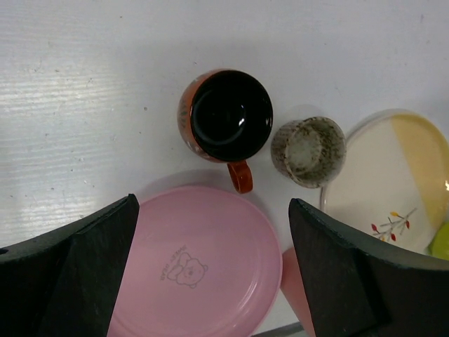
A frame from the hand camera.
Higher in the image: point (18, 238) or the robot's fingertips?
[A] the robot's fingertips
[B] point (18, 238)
[A] the robot's fingertips
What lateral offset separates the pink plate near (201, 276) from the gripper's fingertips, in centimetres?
left: 1.8 cm
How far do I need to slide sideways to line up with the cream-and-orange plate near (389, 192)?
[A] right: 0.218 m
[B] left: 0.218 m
[A] right: 0.218 m
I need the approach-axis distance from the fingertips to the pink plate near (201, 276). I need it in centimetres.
1.9 cm
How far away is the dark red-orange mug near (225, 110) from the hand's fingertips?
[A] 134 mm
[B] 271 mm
[A] 134 mm
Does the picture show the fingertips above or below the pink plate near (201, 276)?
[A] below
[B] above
[B] above
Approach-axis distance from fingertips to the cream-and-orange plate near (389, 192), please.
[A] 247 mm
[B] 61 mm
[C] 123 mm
[C] 123 mm
